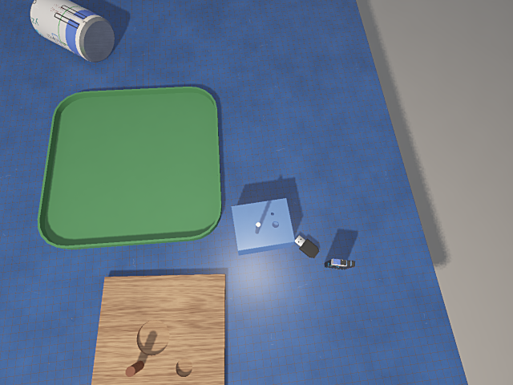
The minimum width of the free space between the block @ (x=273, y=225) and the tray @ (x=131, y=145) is 1.7 centimetres.
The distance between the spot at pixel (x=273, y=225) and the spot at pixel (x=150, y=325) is 21.2 centimetres.
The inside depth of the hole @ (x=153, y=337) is 0.6 centimetres.
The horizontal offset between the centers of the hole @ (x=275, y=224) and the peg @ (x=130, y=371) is 24.7 centimetres.
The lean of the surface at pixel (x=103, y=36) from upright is 0°.
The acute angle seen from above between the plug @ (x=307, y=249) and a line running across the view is 40°.
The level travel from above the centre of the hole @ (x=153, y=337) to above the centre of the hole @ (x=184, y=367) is 5.6 centimetres.
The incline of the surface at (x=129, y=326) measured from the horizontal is 0°.
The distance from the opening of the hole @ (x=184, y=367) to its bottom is 0.6 centimetres.
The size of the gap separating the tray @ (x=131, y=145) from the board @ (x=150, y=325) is 4.3 centimetres.
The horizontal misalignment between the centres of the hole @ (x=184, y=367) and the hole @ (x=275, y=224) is 21.3 centimetres.
